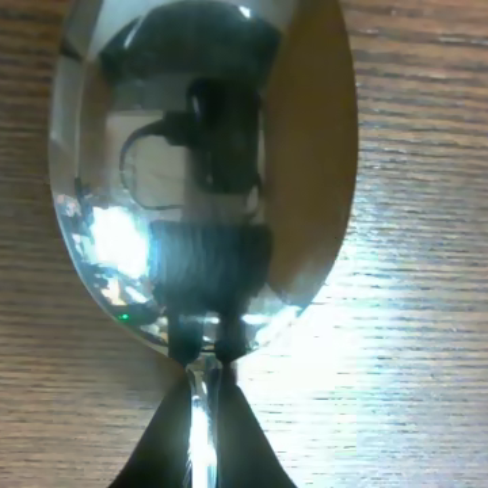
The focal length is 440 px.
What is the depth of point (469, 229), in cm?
7.9
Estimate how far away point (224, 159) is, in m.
0.065
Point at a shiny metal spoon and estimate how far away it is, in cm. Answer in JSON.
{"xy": [206, 124], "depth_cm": 6.3}
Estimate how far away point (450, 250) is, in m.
0.080
